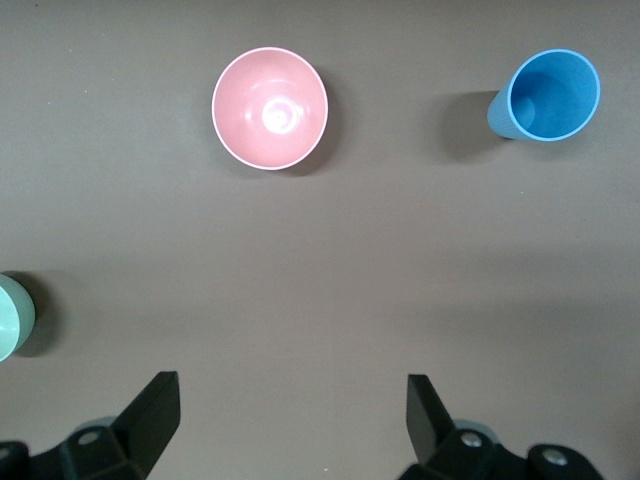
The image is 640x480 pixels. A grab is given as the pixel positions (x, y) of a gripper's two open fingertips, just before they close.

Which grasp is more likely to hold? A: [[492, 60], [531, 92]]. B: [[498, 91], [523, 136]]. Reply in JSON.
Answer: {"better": "A", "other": "too_narrow"}

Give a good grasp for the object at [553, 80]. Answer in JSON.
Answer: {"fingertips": [[482, 125], [520, 107]]}

